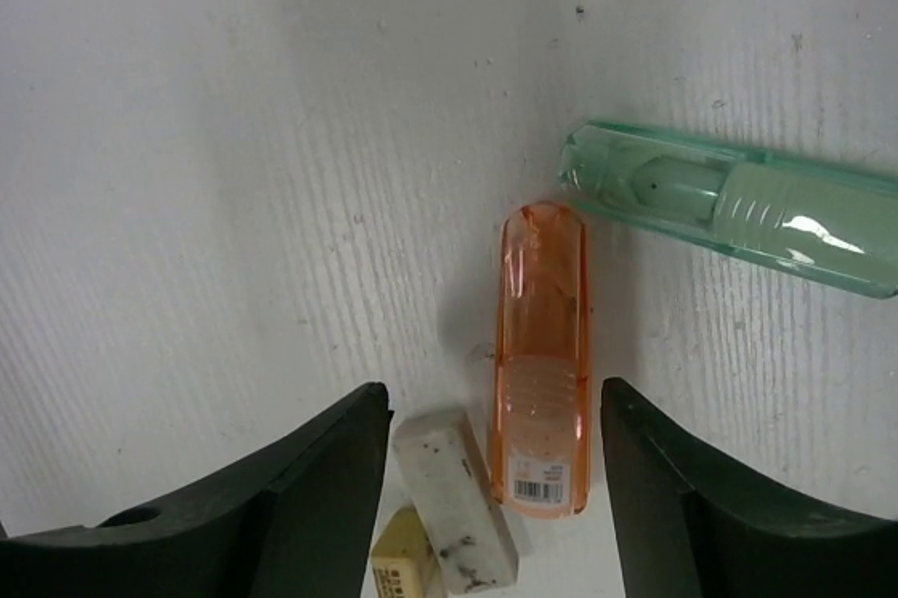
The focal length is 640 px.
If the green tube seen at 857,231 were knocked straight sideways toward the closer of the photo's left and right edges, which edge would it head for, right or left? right
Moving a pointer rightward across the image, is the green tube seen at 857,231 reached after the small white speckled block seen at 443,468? yes
